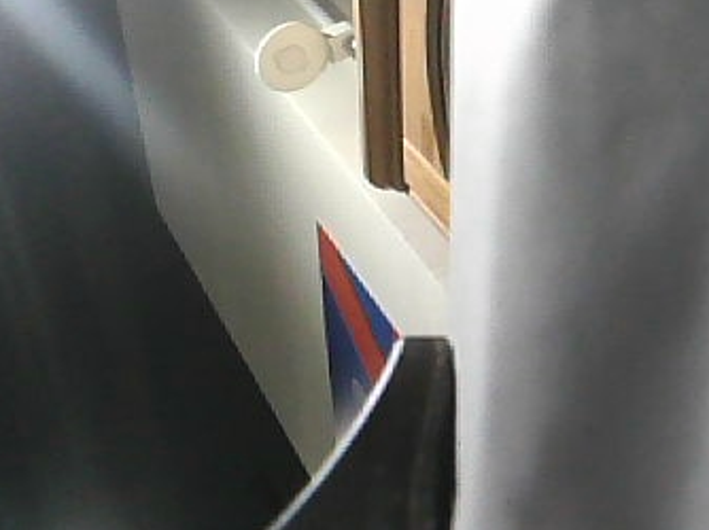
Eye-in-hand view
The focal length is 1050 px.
### Tell me the distance from the viewpoint to the point at x=412, y=153.
about 97.3 cm

### How far is the point at x=680, y=102 from me, looking through this camera?
about 8.9 cm

### From where this photo was taken, how far away is the point at x=544, y=403?
about 10.3 cm

### Please report the distance between the lens and the point at x=582, y=346.
about 9.9 cm

